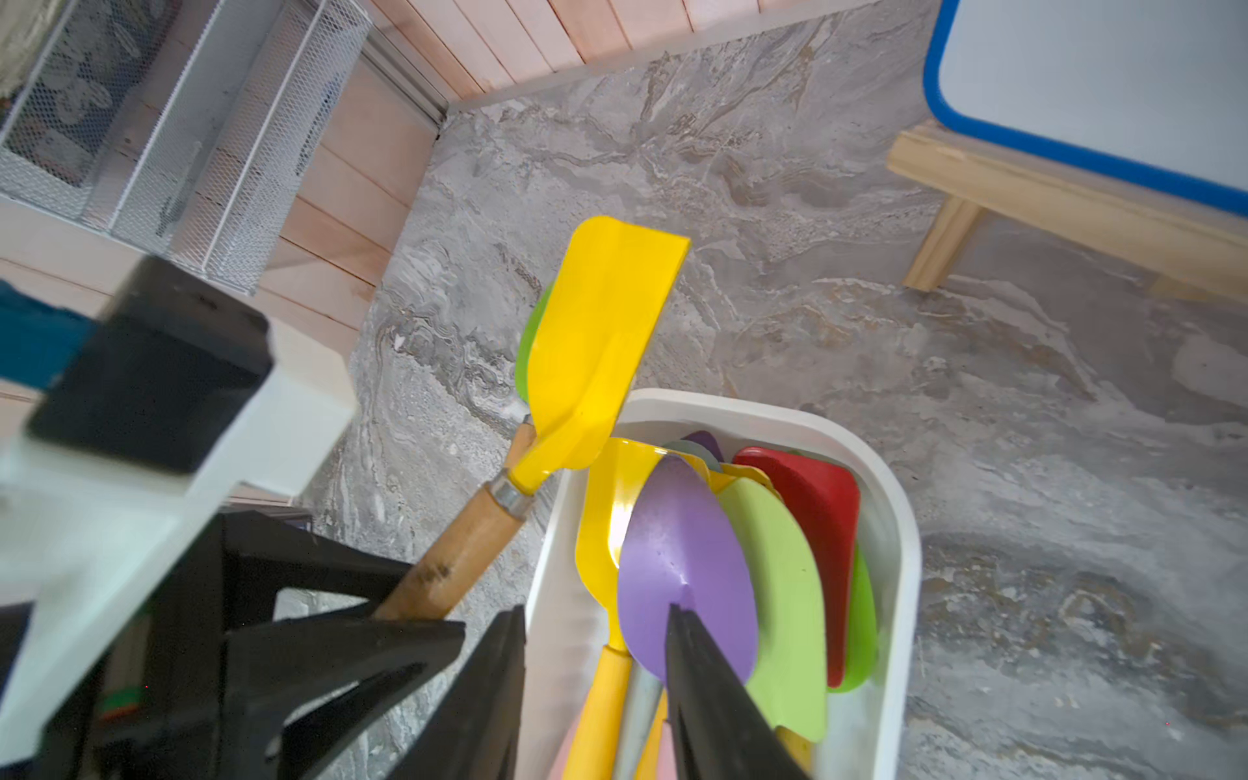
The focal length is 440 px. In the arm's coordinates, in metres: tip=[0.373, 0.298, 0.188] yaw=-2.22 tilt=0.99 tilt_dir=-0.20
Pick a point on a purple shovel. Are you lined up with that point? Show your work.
Purple shovel: pixel (681, 561)
Going straight down, the gripper lands at: (752, 607)
Offset right in the image ~ -0.022 m
Offset up in the image ~ 0.017 m
Image right, in the arm's axes = (cos(yaw), sin(yaw)) = (cos(-2.22), sin(-2.22)) = (-0.605, -0.797)
Image up, in the arm's axes = (-sin(yaw), cos(yaw)) = (0.797, -0.605)
Move = offset right * image right + offset up * image up = -0.022 * (-0.605, -0.797) + 0.017 * (0.797, -0.605) = (0.027, 0.007) m
Goal = tip + move = (0.373, 0.298) + (0.027, 0.007) = (0.400, 0.305) m
Length of the move = sqrt(0.027**2 + 0.007**2) = 0.028 m
Lined up (within 0.02 m)? 0.028 >= 0.02, so no
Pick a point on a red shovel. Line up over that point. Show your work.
Red shovel: pixel (810, 514)
Going straight down, the gripper lands at: (752, 607)
Offset right in the image ~ 0.023 m
Offset up in the image ~ 0.038 m
Image right, in the arm's axes = (cos(yaw), sin(yaw)) = (cos(-2.22), sin(-2.22)) = (-0.605, -0.797)
Image up, in the arm's axes = (-sin(yaw), cos(yaw)) = (0.797, -0.605)
Move = offset right * image right + offset up * image up = 0.023 * (-0.605, -0.797) + 0.038 * (0.797, -0.605) = (0.016, -0.041) m
Goal = tip + move = (0.373, 0.298) + (0.016, -0.041) = (0.389, 0.257) m
Length of the move = sqrt(0.016**2 + (-0.041)**2) = 0.044 m
Lined up already (within 0.02 m)? 0.044 >= 0.02, so no
